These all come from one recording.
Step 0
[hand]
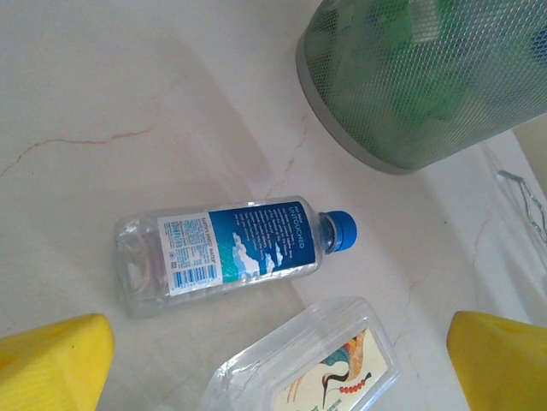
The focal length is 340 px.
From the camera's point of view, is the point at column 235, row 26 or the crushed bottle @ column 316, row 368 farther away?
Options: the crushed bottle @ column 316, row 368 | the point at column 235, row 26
the point at column 235, row 26
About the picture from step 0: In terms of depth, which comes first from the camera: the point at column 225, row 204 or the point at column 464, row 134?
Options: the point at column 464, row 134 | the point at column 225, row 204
the point at column 225, row 204
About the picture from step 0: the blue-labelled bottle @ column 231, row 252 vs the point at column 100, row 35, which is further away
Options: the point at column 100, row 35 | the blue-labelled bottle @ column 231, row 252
the point at column 100, row 35
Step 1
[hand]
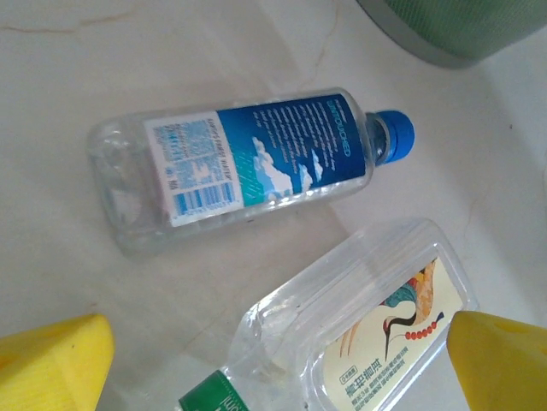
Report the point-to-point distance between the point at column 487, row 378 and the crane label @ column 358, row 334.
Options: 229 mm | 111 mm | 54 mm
54 mm
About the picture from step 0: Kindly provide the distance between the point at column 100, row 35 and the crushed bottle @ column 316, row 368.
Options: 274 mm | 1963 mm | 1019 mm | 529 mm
274 mm
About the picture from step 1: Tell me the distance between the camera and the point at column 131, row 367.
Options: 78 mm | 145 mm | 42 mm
145 mm
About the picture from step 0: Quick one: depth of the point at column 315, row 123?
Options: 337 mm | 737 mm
337 mm
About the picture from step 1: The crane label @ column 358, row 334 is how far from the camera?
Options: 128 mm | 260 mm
128 mm
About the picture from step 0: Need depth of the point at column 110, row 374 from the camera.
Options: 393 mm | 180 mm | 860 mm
180 mm
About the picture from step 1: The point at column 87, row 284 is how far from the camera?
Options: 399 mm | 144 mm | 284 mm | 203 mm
144 mm
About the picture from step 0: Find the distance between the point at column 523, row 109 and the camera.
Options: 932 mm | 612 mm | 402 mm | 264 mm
264 mm
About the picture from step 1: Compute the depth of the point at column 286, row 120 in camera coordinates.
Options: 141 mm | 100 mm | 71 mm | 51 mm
141 mm
